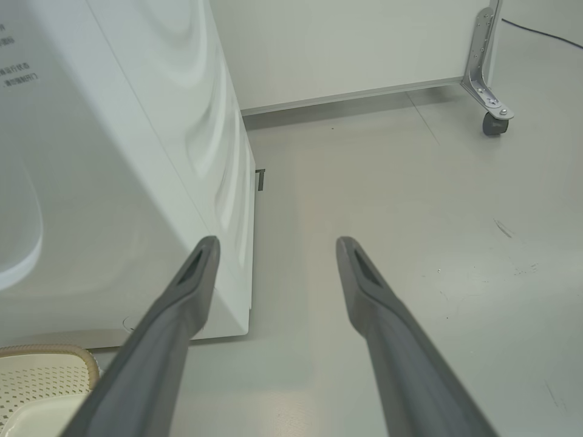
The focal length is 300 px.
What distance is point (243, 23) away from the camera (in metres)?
0.640

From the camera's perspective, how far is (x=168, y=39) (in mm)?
271

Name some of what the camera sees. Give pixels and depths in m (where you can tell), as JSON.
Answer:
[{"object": "dark cable", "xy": [564, 40]}, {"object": "small wheel", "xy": [495, 125], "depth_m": 0.684}]

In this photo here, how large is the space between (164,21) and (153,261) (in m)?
0.227

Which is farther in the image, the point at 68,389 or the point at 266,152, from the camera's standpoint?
the point at 266,152

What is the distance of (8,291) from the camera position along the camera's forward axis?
0.964ft

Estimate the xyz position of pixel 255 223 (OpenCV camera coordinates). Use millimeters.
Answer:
(-73, 9, 613)

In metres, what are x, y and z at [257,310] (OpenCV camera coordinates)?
(-0.055, 0.150, 0.484)

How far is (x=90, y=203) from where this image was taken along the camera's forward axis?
8.40 inches

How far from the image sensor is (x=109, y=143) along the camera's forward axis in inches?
7.04

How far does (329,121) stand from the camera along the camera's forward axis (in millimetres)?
837

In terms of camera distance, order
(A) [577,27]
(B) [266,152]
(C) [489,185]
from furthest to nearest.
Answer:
(A) [577,27], (B) [266,152], (C) [489,185]

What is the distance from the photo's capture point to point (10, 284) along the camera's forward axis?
286mm

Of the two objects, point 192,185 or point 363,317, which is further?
point 192,185

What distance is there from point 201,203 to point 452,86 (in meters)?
0.875

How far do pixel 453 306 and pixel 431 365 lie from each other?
0.457 metres

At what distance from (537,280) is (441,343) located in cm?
18.7

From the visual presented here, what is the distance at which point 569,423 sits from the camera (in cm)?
34.5
